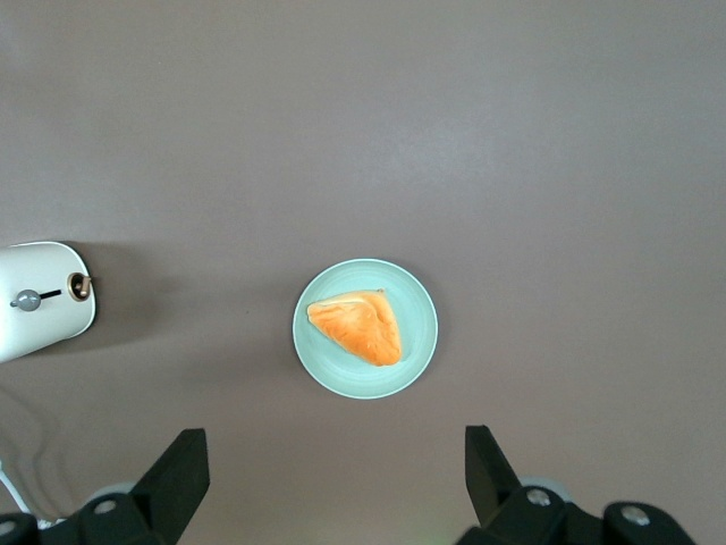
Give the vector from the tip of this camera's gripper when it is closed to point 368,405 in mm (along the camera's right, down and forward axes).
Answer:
(10, 142, 488)

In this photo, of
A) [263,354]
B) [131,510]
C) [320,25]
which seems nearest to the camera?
[131,510]

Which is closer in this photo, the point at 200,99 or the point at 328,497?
the point at 200,99

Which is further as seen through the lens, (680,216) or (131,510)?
(680,216)

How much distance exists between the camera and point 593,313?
62.4 centimetres

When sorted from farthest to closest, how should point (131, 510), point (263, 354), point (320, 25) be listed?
point (263, 354) > point (320, 25) > point (131, 510)

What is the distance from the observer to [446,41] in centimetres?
57.1

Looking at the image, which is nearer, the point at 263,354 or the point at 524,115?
the point at 524,115

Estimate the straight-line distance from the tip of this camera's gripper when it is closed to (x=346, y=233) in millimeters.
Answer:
465

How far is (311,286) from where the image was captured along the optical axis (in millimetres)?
604

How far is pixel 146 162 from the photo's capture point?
1.946 feet

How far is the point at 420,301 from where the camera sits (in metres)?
0.608

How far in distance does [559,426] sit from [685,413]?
0.189 metres

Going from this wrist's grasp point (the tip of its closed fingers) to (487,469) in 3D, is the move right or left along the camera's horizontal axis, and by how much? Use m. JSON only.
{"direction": "right", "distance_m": 0.040}

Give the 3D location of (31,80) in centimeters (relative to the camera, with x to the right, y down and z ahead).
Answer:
(-44.9, -25.8, 57.8)

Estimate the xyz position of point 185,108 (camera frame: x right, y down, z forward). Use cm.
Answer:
(-24.5, -22.1, 58.3)

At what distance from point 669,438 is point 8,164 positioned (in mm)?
1030

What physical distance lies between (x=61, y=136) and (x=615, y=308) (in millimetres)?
807

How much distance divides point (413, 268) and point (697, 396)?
0.466 metres

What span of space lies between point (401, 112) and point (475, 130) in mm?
103

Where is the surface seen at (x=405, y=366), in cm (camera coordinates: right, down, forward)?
(5.3, 13.2, 62.0)

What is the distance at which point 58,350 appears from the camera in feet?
2.070

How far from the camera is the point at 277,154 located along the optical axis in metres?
0.592

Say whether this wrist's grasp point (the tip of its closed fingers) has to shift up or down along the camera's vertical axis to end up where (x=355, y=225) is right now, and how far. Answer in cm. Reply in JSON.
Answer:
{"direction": "up", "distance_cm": 12.0}

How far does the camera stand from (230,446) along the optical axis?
652mm

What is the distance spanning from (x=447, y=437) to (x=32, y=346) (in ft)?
1.828

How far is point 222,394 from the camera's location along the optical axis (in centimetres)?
64.0
